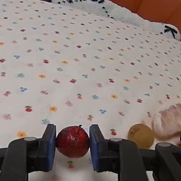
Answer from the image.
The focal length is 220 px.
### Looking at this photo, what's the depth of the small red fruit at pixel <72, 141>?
Close to 14.1 cm.

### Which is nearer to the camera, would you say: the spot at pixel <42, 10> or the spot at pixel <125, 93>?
Closer: the spot at pixel <125, 93>

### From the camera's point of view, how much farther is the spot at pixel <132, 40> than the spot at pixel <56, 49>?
The spot at pixel <132, 40> is 11.3 cm farther back.

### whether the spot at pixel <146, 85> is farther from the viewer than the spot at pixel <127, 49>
no

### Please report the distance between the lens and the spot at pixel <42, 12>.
Close to 38.8 cm.

